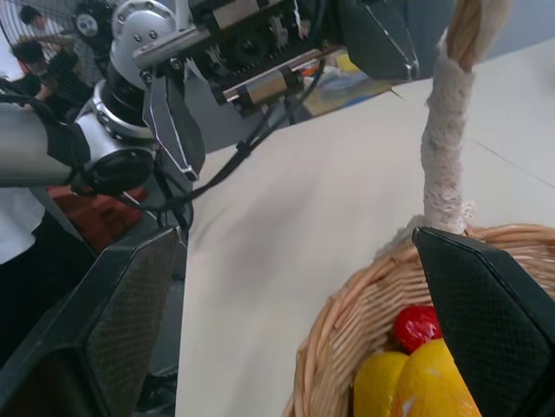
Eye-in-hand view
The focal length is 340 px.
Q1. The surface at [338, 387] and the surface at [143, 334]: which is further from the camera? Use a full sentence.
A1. Comparing the surface at [143, 334] and the surface at [338, 387], the more distant object is the surface at [338, 387].

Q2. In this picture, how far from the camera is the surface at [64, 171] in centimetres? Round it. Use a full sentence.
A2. The surface at [64, 171] has a depth from the camera of 28 centimetres.

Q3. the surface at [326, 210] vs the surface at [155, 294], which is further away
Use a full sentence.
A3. Measured from the camera, the farther of the surface at [326, 210] and the surface at [155, 294] is the surface at [326, 210].

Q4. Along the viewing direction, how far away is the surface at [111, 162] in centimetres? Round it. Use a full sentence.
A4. The distance between the lens and the surface at [111, 162] is 29 centimetres.

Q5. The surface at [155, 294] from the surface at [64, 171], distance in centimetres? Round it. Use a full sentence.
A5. The actual distance between the surface at [155, 294] and the surface at [64, 171] is close to 25 centimetres.

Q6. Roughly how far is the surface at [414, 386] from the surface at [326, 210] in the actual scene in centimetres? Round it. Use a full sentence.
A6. Measured in 3D, the distance from the surface at [414, 386] to the surface at [326, 210] is 26 centimetres.

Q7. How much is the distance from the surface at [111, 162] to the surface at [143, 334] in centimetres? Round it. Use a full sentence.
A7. Taking depth into account, the surface at [111, 162] and the surface at [143, 334] are 25 centimetres apart.

